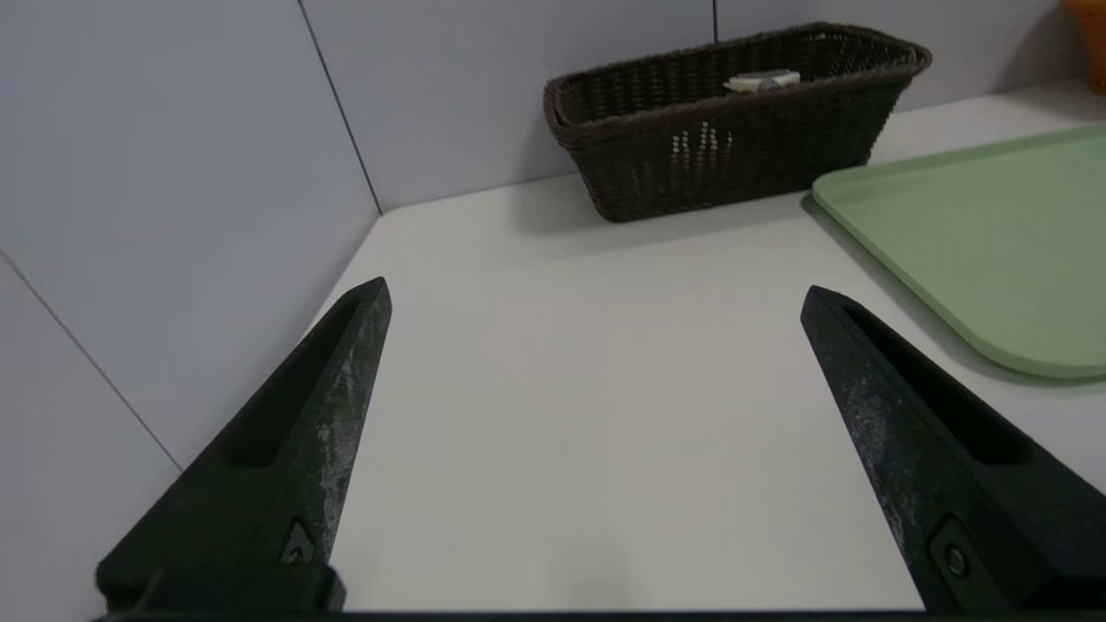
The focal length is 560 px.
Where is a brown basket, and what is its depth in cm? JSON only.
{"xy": [681, 145], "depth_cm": 43.9}
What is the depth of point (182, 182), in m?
0.353
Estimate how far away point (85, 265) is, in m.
0.277
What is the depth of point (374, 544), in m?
0.260
